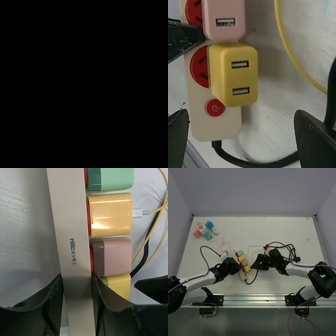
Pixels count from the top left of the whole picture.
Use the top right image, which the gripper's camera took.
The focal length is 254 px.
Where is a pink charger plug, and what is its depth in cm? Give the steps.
Pixel: (223, 6)
Edges: (202, 8), (244, 6)
Size in pixels = √((244 − 202)² + (8 − 6)²) = 42 px
Physical size ≈ 2.7 cm
Distance from the camera = focal length × physical size ÷ size in pixels = 254 × 2.7 ÷ 42 = 16.3 cm
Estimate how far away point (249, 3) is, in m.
0.21
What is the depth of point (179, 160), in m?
0.13
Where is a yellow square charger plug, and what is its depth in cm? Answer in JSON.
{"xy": [233, 74], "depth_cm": 16.1}
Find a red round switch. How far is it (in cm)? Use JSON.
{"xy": [215, 108], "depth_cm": 21.3}
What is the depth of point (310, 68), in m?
0.18
